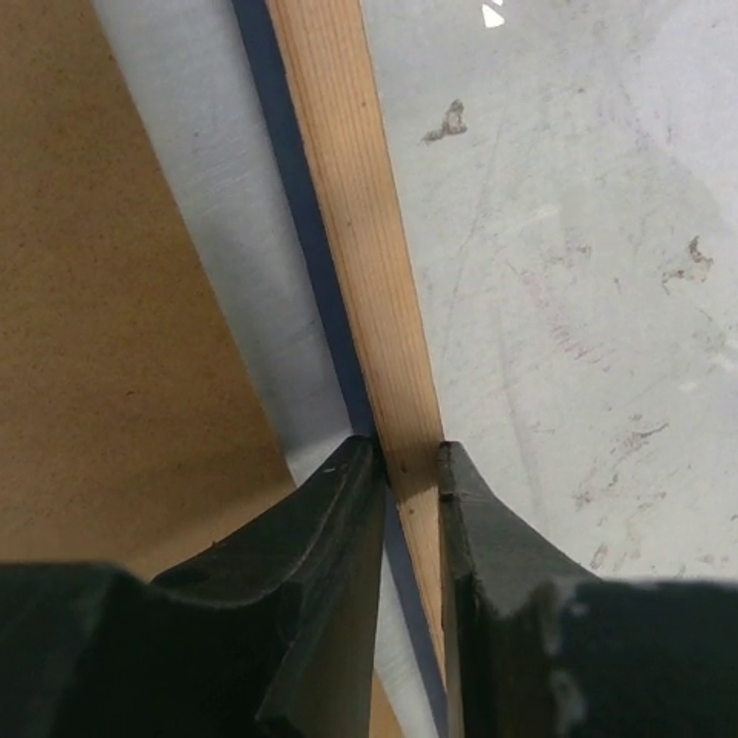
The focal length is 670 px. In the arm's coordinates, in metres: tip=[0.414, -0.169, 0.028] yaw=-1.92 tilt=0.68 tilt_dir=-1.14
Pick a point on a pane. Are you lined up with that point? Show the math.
Pane: pixel (708, 177)
Going straight down, the gripper lands at: (407, 452)
Offset right in the picture ≈ 0.107 m
Offset up in the picture ≈ 0.052 m
Picture right, in the arm's axes = (cos(yaw), sin(yaw)) = (cos(-1.92), sin(-1.92)) = (-0.342, -0.940)
Picture up, in the arm's axes = (-sin(yaw), cos(yaw)) = (0.940, -0.342)
Move = offset right * picture right + offset up * picture up = 0.107 * (-0.342, -0.940) + 0.052 * (0.940, -0.342) = (0.012, -0.118) m
Target = tip + move = (0.414, -0.169) + (0.012, -0.118) = (0.426, -0.287) m
Distance to move = sqrt(0.012^2 + (-0.118)^2) = 0.119 m
Lined up (within 0.02 m)? 0.119 >= 0.02, so no
